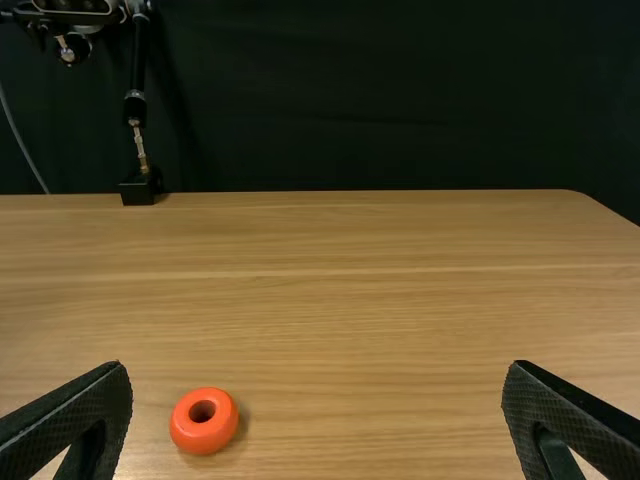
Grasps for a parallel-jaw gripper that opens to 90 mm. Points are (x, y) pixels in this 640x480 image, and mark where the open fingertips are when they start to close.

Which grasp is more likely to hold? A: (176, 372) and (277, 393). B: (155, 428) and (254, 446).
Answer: B

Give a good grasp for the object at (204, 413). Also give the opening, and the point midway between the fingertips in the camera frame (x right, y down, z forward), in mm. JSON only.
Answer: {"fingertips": [[155, 446], [254, 411]], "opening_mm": 65, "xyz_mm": [-71, 124, 256]}

